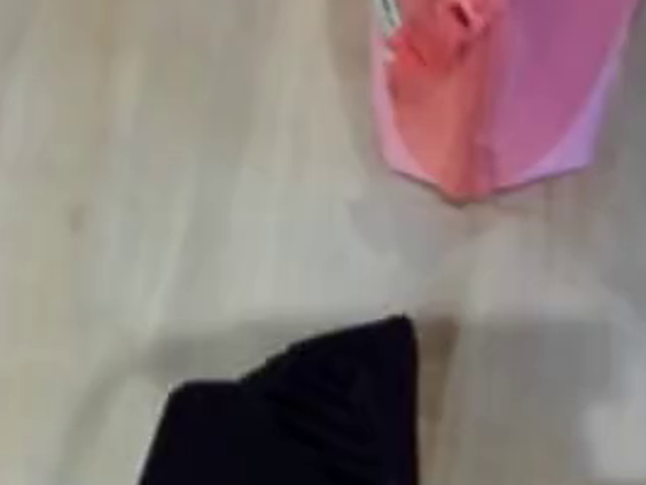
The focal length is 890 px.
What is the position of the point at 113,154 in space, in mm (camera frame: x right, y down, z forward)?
(-78, -33, 345)

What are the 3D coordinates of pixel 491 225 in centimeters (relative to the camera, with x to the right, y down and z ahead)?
(6.3, -0.6, 32.7)

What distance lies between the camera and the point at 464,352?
32.0 cm

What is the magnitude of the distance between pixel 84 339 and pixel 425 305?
125mm

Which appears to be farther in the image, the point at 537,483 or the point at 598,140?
the point at 598,140

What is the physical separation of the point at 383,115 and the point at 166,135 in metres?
0.08

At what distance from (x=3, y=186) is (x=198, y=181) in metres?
0.07

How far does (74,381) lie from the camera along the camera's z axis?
33.2cm

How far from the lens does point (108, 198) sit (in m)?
0.34

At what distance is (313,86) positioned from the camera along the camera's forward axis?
0.34 m

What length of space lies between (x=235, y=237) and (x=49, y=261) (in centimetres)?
6.9

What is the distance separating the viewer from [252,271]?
332 millimetres

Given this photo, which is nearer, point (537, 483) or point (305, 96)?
point (537, 483)

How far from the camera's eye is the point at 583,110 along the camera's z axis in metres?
0.30

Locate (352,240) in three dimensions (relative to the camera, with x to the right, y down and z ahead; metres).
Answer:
(0.011, -0.001, 0.331)

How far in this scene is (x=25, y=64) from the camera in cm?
35.4

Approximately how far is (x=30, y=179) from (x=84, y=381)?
0.08 m

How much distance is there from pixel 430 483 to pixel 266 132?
0.14 m

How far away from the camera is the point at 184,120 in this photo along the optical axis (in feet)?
1.13

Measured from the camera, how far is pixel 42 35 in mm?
356
